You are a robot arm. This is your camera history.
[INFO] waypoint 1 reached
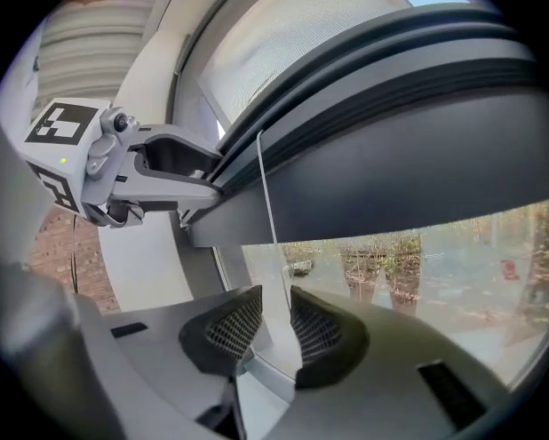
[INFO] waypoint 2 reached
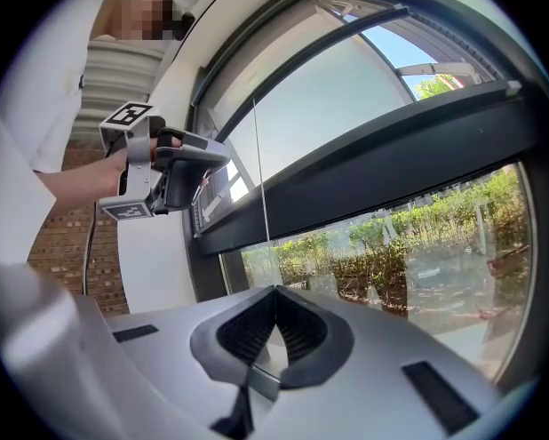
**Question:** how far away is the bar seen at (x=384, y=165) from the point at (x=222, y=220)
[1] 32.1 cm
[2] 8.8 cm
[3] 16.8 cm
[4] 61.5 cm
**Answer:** [1] 32.1 cm

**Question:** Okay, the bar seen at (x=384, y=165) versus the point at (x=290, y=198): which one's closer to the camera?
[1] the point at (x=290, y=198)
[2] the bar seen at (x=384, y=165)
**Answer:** [2] the bar seen at (x=384, y=165)

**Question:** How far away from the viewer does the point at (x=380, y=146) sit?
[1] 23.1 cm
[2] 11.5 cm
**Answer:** [2] 11.5 cm

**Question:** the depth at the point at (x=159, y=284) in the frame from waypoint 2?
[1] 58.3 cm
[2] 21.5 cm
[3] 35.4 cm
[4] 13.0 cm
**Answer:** [3] 35.4 cm

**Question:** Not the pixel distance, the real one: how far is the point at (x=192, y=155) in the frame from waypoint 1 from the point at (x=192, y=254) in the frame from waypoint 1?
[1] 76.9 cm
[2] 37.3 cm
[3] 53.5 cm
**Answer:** [2] 37.3 cm

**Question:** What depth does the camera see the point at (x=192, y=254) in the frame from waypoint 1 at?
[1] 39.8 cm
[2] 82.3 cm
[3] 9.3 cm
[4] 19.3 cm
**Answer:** [1] 39.8 cm

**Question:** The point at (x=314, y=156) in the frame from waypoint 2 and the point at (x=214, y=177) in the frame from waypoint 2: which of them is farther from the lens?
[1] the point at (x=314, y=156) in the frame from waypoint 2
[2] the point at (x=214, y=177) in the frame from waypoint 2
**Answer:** [2] the point at (x=214, y=177) in the frame from waypoint 2

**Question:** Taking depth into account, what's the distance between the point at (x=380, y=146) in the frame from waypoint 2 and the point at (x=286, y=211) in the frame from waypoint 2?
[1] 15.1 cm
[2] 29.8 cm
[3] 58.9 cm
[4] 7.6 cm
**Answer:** [1] 15.1 cm

